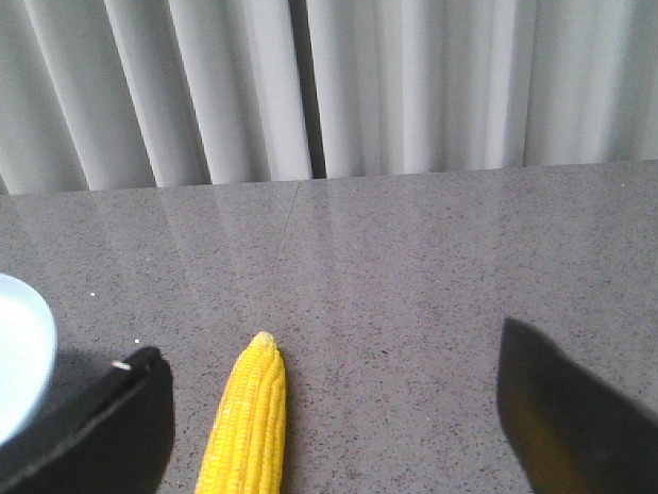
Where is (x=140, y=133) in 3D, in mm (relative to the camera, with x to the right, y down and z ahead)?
(-283, -170, 787)

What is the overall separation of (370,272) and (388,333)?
9.6 cm

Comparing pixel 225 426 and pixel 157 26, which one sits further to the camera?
pixel 157 26

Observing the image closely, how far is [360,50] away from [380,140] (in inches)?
4.98

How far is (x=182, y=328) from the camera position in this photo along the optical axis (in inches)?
19.90

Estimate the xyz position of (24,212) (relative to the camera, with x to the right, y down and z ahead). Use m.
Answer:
(-0.438, -0.050, 0.760)

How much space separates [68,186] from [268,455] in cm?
66.3

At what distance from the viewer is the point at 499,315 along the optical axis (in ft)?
1.561

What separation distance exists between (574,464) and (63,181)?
0.880 meters

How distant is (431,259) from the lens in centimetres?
56.1

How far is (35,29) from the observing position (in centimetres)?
69.2

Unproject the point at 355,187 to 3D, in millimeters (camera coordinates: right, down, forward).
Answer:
(37, -82, 723)

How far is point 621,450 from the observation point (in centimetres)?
7.3

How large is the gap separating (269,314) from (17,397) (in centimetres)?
21.3

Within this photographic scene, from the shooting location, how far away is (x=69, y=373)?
468 millimetres

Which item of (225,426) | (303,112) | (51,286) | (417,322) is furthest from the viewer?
(303,112)

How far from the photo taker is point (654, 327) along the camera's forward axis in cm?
44.5

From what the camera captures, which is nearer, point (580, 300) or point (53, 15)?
point (580, 300)

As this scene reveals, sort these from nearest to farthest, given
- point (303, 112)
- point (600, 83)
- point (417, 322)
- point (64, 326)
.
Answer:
point (417, 322) → point (64, 326) → point (600, 83) → point (303, 112)

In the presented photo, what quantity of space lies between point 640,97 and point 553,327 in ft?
1.340

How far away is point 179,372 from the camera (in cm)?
45.7

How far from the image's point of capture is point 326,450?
1.231 ft

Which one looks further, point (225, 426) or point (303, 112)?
point (303, 112)
